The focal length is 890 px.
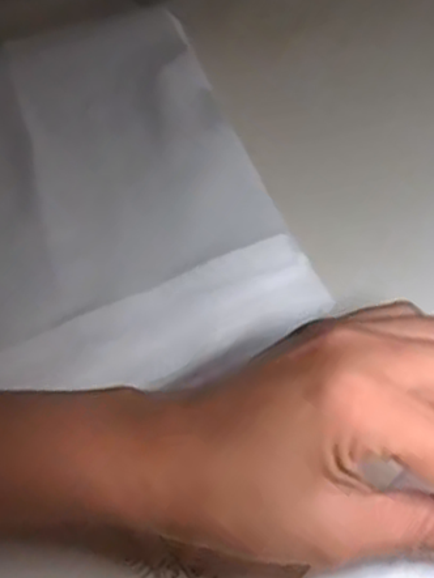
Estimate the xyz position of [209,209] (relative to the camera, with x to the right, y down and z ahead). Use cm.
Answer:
(-0.3, -3.4, 38.0)

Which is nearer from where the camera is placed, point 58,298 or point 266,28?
point 58,298

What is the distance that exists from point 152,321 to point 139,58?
14.4 cm

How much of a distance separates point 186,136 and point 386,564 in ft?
0.650

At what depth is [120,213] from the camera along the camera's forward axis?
384 millimetres

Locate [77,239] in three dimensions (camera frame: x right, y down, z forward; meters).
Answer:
(-0.059, -0.021, 0.380)

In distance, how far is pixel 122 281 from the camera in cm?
36.3

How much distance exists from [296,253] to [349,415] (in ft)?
0.380

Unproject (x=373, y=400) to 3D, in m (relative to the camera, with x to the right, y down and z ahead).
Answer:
(0.047, 0.033, 0.272)

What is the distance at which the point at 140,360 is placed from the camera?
37.2 cm

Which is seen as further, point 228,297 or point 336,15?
point 336,15

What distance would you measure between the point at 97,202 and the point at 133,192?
16mm

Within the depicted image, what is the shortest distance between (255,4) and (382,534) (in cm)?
33.5

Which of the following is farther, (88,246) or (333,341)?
(88,246)

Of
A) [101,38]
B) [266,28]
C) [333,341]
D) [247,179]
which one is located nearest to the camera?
[333,341]

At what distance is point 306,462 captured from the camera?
0.275 m

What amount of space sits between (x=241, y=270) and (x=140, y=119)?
9.7cm

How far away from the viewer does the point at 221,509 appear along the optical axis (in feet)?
0.941

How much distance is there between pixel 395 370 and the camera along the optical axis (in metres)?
0.282

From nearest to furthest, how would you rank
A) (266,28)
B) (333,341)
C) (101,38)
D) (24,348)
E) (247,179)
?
(333,341)
(24,348)
(247,179)
(101,38)
(266,28)

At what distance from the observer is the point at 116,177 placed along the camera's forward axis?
398 mm

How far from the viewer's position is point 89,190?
395 mm

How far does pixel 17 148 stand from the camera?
0.415 m
